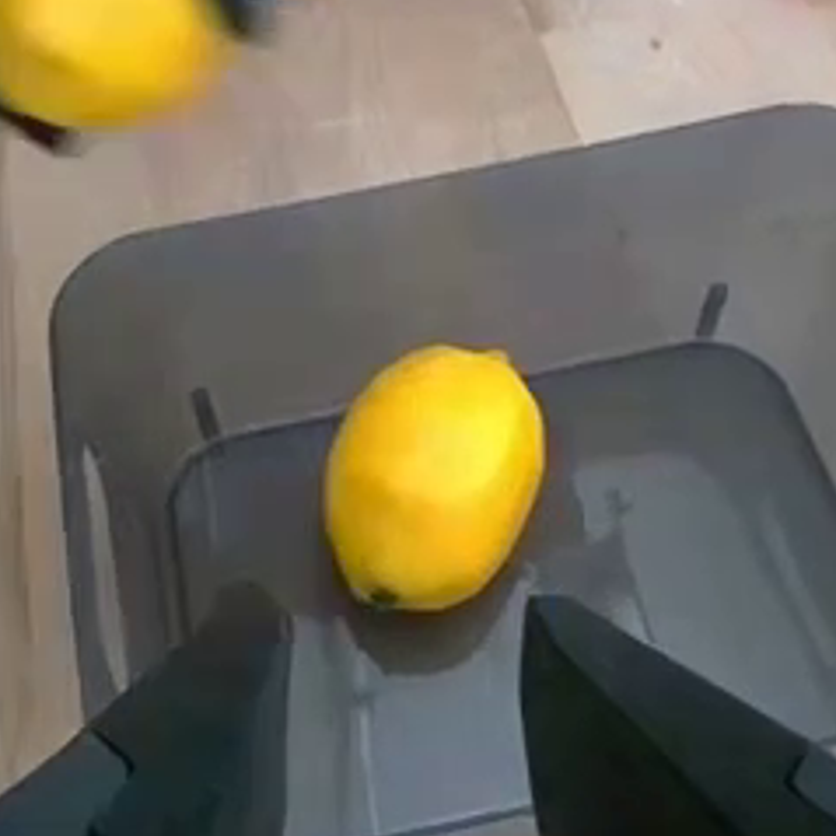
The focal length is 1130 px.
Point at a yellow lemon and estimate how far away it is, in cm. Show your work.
Pixel: (438, 438)
Endpoints: (435, 348), (435, 606)
Apparent size = 606 - 348 = 258 px
Physical size ≈ 6.0 cm
Depth = focal length * physical size / apparent size = 1130 * 6.0 / 258 = 26.3 cm
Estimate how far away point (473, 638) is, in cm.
28.4
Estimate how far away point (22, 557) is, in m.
0.308
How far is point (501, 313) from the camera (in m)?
0.295
